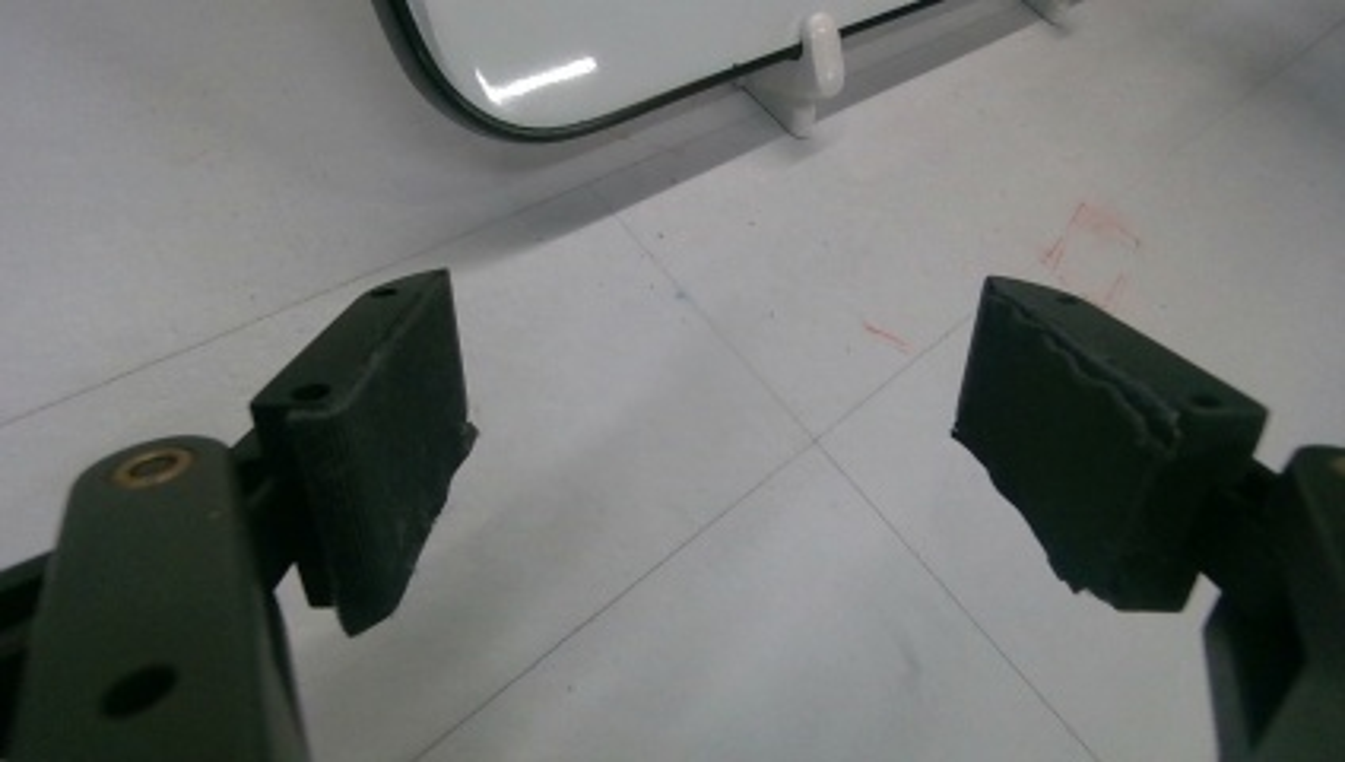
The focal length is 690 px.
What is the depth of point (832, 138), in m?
0.225
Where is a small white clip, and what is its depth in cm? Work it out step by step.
Pixel: (804, 80)
Edge pixels: (770, 113), (839, 43)
Apparent size = √((839 − 770)² + (113 − 43)²) = 98 px
Physical size ≈ 2.9 cm
Distance = focal length × physical size ÷ apparent size = 690 × 2.9 ÷ 98 = 20.4 cm
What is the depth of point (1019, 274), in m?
0.214
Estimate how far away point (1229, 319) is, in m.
0.229
